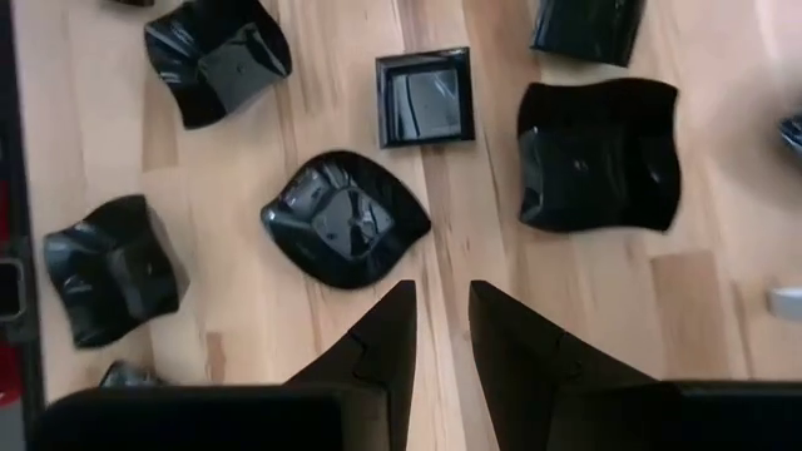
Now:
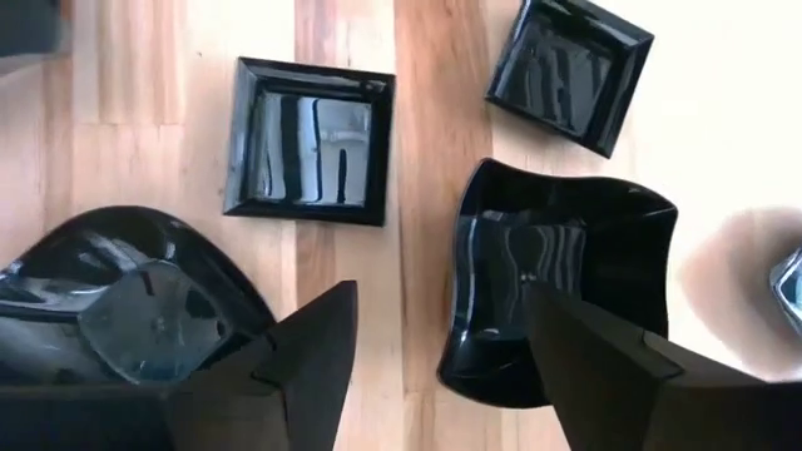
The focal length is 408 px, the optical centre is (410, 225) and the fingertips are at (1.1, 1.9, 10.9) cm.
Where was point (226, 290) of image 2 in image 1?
[389, 193]
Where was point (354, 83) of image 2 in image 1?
[444, 59]
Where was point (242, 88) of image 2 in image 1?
[379, 76]
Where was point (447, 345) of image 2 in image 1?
[523, 203]
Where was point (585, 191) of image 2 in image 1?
[604, 90]
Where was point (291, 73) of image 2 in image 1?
[406, 60]
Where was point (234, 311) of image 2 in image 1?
[395, 206]
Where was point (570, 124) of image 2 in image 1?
[594, 50]
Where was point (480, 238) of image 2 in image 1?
[539, 139]
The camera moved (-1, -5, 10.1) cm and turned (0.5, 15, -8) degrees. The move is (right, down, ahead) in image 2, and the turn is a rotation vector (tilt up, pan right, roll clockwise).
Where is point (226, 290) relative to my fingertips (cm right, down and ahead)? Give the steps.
Same point in image 1: (389, 193)
Lens distortion: small
With the camera's turn undone = (389, 193) rotated by (-0.5, -15, 8) degrees = (283, 185)
Disparity in y = 185 − 290 = -105 px
Pixels from centre = 185 − 225 = -40 px
Depth = (focal length × move down − pixels from centre × move ahead) / disparity = (408 × (-5) − (-40) × 10.1) / (-105) = (-2040 − (-404)) / (-105) = -1636 / (-105) = 15.6 cm
Right of the camera = (x − centre x) × depth / focal length = (226 − 410) × 15.6 / 408 = -7.0 cm
Down from the camera = (y − centre y) × depth / focal length = (290 − 225) × 15.6 / 408 = 2.5 cm
From the fingertips = (right, down, depth) − fingertips = (-7.0, 2.5, 15.6) − (1.1, 1.9, 10.9) = (-8.1, 0.6, 4.7) cm
If I closed now, would that point be between the fingertips? no
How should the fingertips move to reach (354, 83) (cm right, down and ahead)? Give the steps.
Same point in image 1: (444, 59)
Lens distortion: small
With the camera's turn undone = (444, 59) rotated by (-0.5, -15, 8) degrees = (360, 61)
Disparity in y = 61 − 83 = -22 px
Pixels from centre = 61 − 225 = -164 px
Depth = (focal length × move down − pixels from centre × move ahead) / disparity = (408 × (-5) − (-164) × 10.1) / (-22) = (-2040 − (-1656.4)) / (-22) = -383.6 / (-22) = 17.4 cm
Right of the camera = (x − centre x) × depth / focal length = (354 − 410) × 17.4 / 408 = -2.4 cm
Down from the camera = (y − centre y) × depth / focal length = (83 − 225) × 17.4 / 408 = -6.1 cm
From the fingertips = (right, down, depth) − fingertips = (-2.4, -6.1, 17.4) − (1.1, 1.9, 10.9) = (-3.5, -8.0, 6.5) cm
If I closed now, would that point be between the fingertips? no
